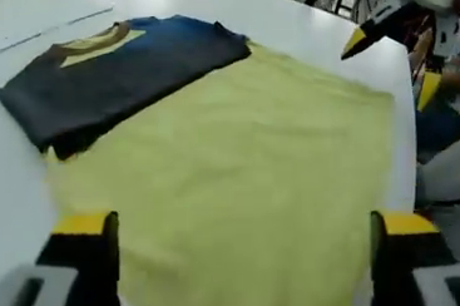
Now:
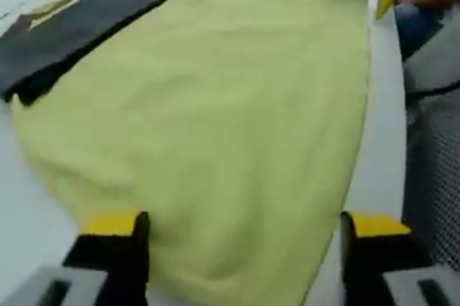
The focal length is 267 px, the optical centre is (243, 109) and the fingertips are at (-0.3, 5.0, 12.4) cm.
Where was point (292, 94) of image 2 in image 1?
[322, 202]
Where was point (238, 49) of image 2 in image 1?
[276, 147]
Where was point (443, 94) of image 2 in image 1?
[451, 207]
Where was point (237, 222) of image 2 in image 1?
out of view
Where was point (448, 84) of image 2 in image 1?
[458, 198]
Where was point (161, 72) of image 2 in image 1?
[202, 160]
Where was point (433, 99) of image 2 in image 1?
[442, 215]
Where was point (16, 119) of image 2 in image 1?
[51, 172]
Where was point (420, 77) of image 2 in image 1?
[432, 186]
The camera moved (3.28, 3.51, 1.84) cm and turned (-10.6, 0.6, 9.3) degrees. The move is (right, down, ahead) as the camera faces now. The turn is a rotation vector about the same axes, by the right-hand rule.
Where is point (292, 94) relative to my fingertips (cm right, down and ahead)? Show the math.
Match in image 1: (322, 202)
Lens distortion: too large to triangulate
Estimated depth ≈ 18.9 cm
Right of the camera = (x − centre x) × depth / focal length = (292 − 243) × 18.9 / 267 = 3.5 cm
Down from the camera = (y − centre y) × depth / focal length = (94 − 109) × 18.9 / 267 = -1.1 cm
From the fingertips = (right, down, depth) − fingertips = (3.5, -1.1, 18.9) − (-0.3, 5.0, 12.4) = (3.8, -6.1, 6.5) cm
Between the fingers? no
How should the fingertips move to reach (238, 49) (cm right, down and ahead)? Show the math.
Match in image 1: (276, 147)
Lens distortion: small
With the camera's turn undone = (276, 147) rotated by (10.6, -0.6, -9.3) degrees = (275, 92)
Parallax in y = 92 − 49 = 43 px
Pixels from centre = 92 − 109 = -17 px
Depth = (focal length × move down − pixels from centre × move ahead) / parallax = (267 × 3.51 − (-17) × 1.84) / 43 = (937.17 − (-31.28)) / 43 = 968.45 / 43 = 22.5 cm
Right of the camera = (x − centre x) × depth / focal length = (238 − 243) × 22.5 / 267 = -0.4 cm
Down from the camera = (y − centre y) × depth / focal length = (49 − 109) × 22.5 / 267 = -5.1 cm
From the fingertips = (right, down, depth) − fingertips = (-0.4, -5.1, 22.5) − (-0.3, 5.0, 12.4) = (-0.1, -10.1, 10.1) cm
Between the fingers? no
